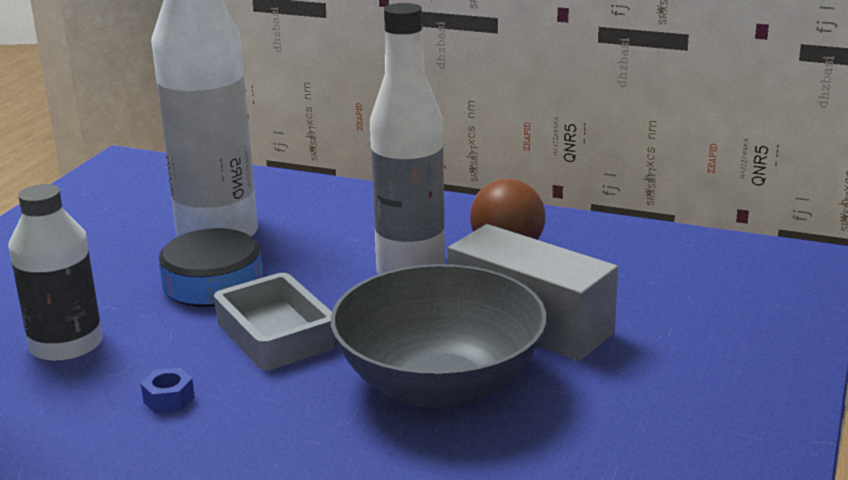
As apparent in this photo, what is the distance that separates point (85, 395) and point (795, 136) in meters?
0.821

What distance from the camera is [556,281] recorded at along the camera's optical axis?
908mm

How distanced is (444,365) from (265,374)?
0.135m

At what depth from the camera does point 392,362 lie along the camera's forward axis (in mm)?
915

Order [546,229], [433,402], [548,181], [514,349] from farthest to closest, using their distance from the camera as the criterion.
1. [548,181]
2. [546,229]
3. [514,349]
4. [433,402]

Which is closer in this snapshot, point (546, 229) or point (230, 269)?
point (230, 269)

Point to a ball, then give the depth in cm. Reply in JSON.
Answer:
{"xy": [509, 208], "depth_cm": 103.9}

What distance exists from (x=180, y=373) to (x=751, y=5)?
746 mm

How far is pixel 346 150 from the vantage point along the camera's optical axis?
61.08 inches

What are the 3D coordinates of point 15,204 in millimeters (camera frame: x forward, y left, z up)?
(3255, 1091, 95)

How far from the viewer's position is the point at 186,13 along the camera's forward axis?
102.0cm

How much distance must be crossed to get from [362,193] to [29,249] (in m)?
0.386

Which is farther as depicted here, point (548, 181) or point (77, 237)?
point (548, 181)

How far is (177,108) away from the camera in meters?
1.049

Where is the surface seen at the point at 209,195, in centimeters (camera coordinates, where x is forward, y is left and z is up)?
(108.2, 19.1, 4.0)

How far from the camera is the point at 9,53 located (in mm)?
4443

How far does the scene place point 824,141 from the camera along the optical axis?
1.324 meters

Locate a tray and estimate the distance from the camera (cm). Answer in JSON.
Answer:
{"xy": [274, 316], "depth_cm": 98.6}

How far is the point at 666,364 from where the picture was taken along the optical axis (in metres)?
0.914
